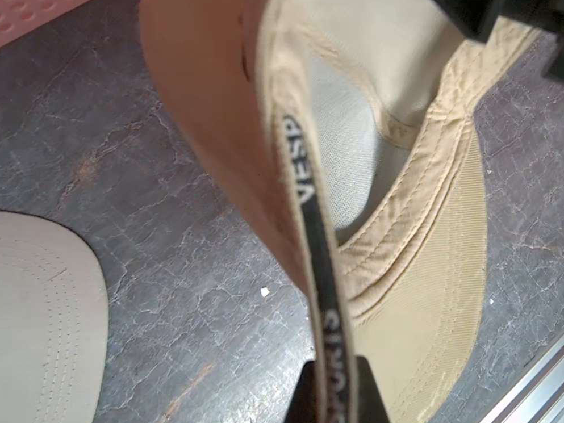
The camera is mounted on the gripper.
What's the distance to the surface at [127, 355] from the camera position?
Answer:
~31.6 cm
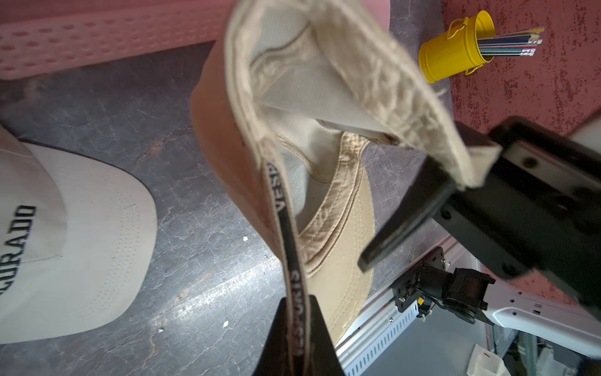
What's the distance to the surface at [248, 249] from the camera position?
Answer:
~31.9 cm
